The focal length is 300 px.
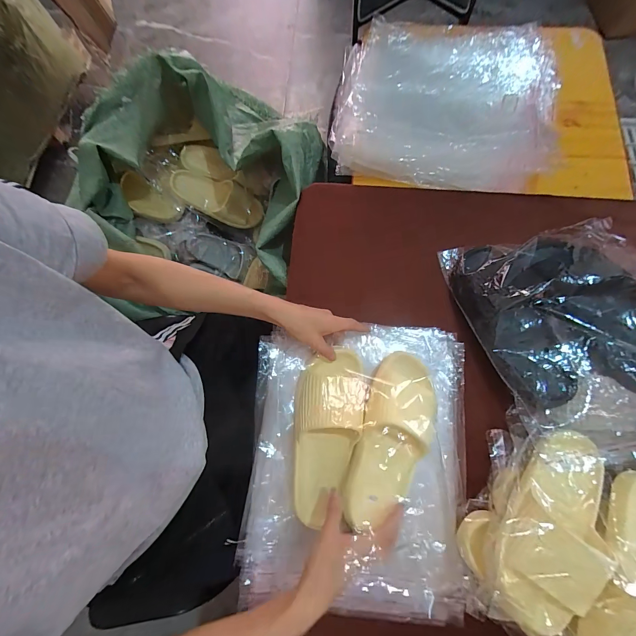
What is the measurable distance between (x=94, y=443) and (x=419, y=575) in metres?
0.455

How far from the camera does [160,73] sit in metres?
0.655

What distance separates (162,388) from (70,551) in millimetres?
168

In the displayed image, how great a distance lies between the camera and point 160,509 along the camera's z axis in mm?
304

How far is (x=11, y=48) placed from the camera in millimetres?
1011

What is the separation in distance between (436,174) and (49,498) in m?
0.735

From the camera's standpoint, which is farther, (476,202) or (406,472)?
(476,202)

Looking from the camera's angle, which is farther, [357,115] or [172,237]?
[172,237]

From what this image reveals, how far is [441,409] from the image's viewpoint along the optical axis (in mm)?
498

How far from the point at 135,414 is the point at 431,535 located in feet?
1.454

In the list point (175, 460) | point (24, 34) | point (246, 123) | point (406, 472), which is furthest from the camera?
point (24, 34)

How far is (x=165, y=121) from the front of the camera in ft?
2.566

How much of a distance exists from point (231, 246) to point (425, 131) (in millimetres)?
599

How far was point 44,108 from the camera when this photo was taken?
1.115 m

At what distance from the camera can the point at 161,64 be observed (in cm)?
63.6

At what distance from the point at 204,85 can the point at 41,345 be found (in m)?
0.706

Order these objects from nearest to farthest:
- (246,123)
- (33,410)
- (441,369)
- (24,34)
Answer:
(33,410) < (441,369) < (246,123) < (24,34)

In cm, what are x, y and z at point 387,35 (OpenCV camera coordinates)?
(15.7, -64.2, 67.9)

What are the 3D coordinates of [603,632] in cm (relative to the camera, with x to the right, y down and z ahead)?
(32.2, 35.5, 33.8)

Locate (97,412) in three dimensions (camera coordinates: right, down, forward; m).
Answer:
(-0.191, 0.082, 0.259)

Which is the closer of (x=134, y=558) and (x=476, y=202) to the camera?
(x=134, y=558)

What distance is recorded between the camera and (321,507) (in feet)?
1.458

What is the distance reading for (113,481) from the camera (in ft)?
0.859
